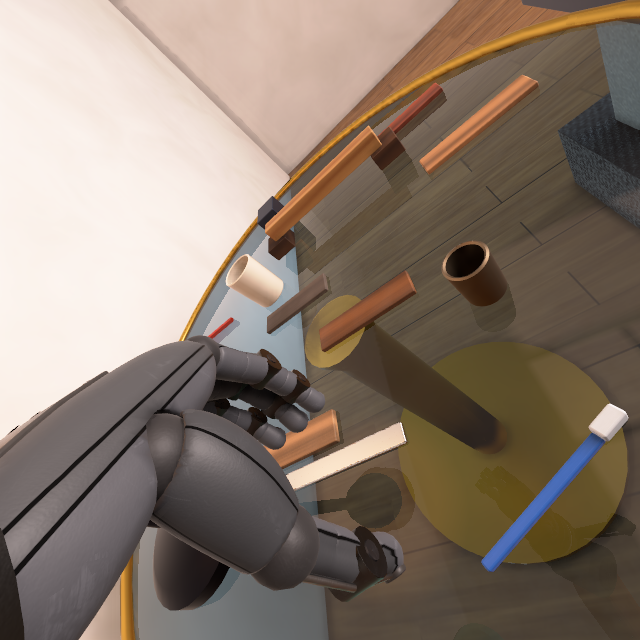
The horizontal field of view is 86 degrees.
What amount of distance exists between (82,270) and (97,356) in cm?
28.6

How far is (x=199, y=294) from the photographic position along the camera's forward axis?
1339 millimetres

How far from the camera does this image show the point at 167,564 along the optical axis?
0.448m

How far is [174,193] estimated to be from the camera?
5.176 feet

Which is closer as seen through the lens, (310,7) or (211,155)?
(211,155)

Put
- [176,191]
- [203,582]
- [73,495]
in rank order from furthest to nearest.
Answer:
1. [176,191]
2. [203,582]
3. [73,495]

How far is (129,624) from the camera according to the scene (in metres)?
0.491

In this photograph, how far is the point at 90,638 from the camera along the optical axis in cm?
62.3

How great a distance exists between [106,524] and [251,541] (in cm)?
3.1

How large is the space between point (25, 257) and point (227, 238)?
2.972ft

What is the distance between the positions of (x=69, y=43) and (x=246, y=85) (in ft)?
4.254

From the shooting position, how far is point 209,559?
0.404m

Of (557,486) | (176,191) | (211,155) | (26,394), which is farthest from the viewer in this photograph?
(211,155)

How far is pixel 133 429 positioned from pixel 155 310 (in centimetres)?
118.4

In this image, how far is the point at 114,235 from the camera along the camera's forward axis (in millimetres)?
1173

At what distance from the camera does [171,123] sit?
1920 millimetres

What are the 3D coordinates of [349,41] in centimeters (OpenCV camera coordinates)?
(21.4, -202.4, 248.3)

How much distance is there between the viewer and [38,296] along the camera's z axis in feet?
2.872

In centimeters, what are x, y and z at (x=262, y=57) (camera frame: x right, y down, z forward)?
(-42.1, -192.1, 250.0)

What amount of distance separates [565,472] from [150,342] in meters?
1.074

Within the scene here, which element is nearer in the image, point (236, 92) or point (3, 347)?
point (3, 347)

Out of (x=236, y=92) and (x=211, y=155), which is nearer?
(x=211, y=155)

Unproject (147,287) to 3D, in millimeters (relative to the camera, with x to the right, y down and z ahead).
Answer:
(-586, -110, 1161)
